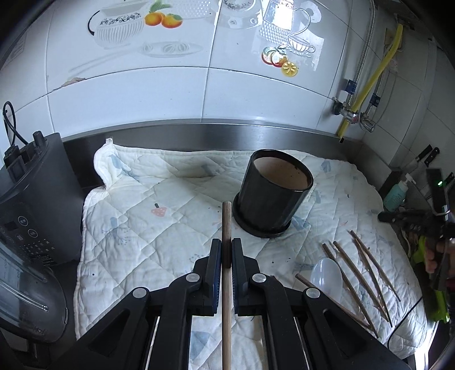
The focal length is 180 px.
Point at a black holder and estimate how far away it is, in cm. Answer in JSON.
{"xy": [272, 196], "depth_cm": 23.5}
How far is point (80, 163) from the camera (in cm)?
25.4
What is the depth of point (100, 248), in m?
0.21
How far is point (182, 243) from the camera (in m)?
0.26
